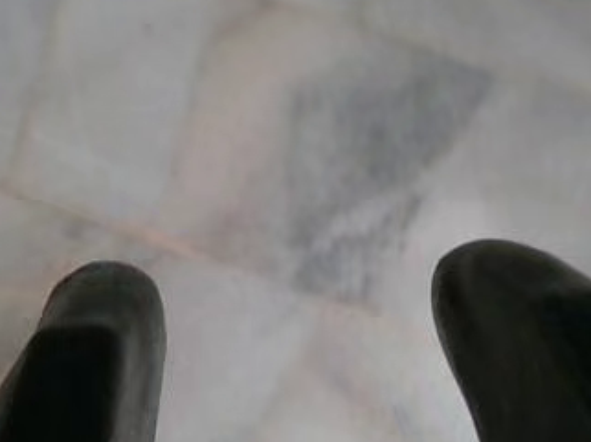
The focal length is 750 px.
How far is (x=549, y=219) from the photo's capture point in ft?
2.23

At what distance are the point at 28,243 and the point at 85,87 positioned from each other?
0.502 feet

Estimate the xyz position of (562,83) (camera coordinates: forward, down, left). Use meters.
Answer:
(0.704, -0.121, -0.235)

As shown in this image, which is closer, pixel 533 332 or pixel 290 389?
pixel 533 332

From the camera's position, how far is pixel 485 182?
682mm

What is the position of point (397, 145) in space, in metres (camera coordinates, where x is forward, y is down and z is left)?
(0.685, -0.066, -0.088)

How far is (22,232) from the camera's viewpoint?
656 millimetres

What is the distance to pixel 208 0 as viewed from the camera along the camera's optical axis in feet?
2.30

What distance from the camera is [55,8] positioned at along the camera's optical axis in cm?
70.2

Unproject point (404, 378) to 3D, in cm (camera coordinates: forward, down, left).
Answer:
(64.6, 13.6, -9.2)

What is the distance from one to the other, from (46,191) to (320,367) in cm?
29.1

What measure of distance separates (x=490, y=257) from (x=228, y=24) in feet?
2.09

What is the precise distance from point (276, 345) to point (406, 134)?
221mm

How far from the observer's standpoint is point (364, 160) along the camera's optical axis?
0.68 metres

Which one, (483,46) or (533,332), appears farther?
(483,46)

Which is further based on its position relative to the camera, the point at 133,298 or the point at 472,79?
the point at 472,79

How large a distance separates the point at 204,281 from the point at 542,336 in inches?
23.20

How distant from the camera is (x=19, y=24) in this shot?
2.303 ft

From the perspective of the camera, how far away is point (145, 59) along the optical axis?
689mm

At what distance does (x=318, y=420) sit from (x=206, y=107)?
29.6cm

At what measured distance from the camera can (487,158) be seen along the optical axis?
2.253 feet
